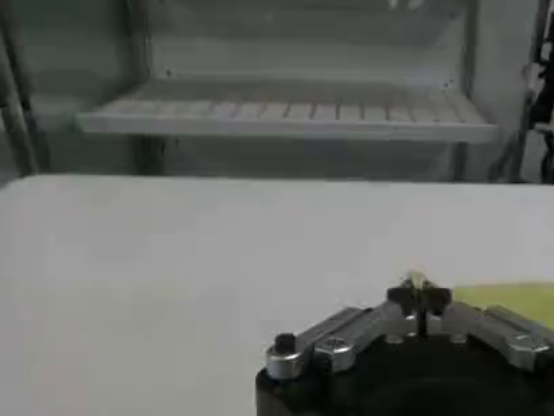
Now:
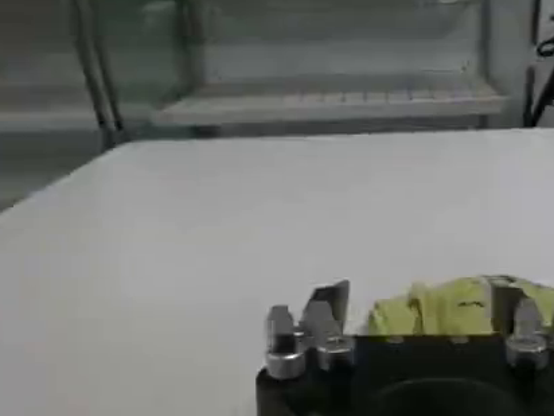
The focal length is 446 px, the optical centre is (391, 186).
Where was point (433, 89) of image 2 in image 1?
[413, 108]
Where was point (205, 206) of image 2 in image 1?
[122, 309]
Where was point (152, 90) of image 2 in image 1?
[81, 87]
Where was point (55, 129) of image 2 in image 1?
out of view
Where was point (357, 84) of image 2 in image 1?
[327, 94]
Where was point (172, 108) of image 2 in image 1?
[105, 111]
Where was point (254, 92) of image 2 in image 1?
[208, 96]
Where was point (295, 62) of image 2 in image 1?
[257, 63]
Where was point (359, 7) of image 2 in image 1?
[334, 8]
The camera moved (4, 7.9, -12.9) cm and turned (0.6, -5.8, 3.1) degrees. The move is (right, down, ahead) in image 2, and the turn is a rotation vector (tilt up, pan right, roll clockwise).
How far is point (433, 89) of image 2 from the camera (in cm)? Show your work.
In image 1: (413, 108)
Lens distortion: small
Corrected for the turn = (413, 108) rotated by (-0.6, 5.8, -3.1) degrees = (454, 110)
Shift in x = 454 − 433 = 21 px
Pixels from centre = 454 − 391 = 63 px
Depth = (focal length × move right − pixels from centre × move ahead) / shift = (446 × 4 − 63 × (-12.9)) / 21 = (1784 − (-812.7)) / 21 = 2596.7 / 21 = 123.7 cm
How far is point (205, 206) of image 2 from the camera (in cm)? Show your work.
In image 1: (122, 309)
Lens distortion: small
Corrected for the turn = (122, 309) rotated by (-0.6, 5.8, -3.1) degrees = (186, 320)
Shift in y = 320 − 206 = 114 px
Pixels from centre = 320 − 186 = 134 px
Depth = (focal length × move down − pixels from centre × move ahead) / shift = (446 × 7.9 − 134 × (-12.9)) / 114 = (3523.4 − (-1728.6)) / 114 = 5252 / 114 = 46.1 cm
